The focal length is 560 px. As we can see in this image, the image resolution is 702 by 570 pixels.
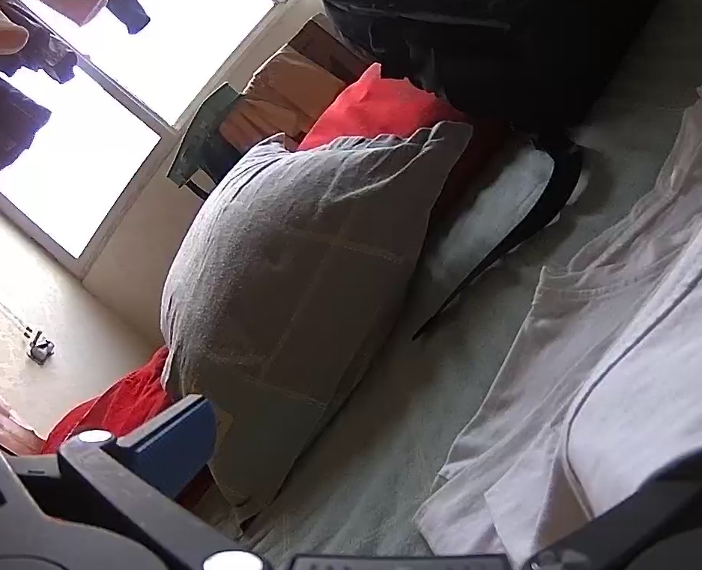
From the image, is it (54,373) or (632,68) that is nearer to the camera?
(632,68)

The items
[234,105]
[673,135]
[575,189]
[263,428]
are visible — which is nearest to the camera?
[673,135]

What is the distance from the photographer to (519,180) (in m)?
0.51

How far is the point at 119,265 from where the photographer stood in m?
2.43

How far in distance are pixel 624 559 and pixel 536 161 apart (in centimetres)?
48.6

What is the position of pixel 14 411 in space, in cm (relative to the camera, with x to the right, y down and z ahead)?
(-103.1, 38.7, 144.7)

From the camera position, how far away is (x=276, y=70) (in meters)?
1.63

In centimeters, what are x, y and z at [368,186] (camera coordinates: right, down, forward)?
(1.6, -9.5, 53.0)

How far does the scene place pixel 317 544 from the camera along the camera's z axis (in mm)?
392

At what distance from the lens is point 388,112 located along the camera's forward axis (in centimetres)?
75.3

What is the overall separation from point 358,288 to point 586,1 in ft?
1.10

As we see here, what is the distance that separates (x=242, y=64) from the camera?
7.144 ft

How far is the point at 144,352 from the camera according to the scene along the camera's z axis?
2.45m

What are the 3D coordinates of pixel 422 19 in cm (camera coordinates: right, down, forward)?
(6.4, -24.7, 47.5)

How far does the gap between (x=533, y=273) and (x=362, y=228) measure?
0.604 ft

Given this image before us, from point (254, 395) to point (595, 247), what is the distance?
1.151 feet

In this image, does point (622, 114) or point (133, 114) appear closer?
point (622, 114)

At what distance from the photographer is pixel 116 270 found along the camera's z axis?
2433 mm

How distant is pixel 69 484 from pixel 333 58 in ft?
5.74

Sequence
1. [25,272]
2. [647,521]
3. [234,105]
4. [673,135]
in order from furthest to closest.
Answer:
[25,272], [234,105], [673,135], [647,521]

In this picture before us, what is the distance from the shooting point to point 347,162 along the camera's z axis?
57.5 centimetres

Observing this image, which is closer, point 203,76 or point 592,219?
point 592,219

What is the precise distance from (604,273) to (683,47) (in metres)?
0.24
